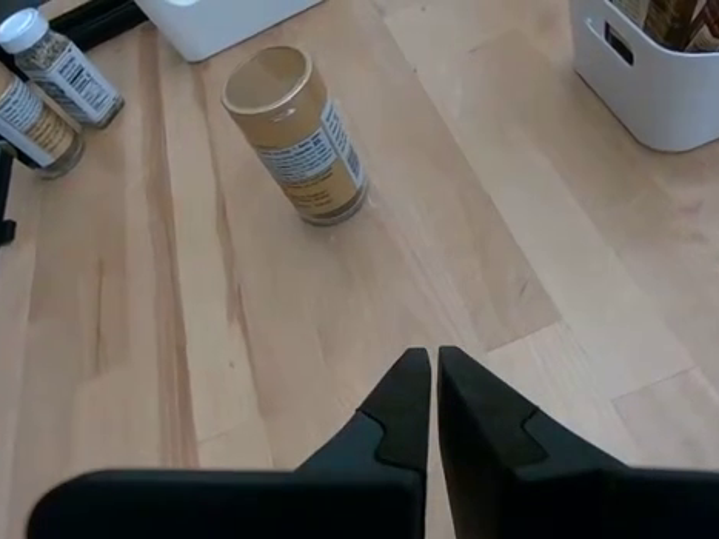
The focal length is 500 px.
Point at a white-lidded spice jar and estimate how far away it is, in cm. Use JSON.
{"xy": [53, 62], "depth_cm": 45.3}
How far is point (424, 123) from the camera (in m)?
0.39
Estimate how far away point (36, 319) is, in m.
0.40
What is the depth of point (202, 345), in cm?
34.3
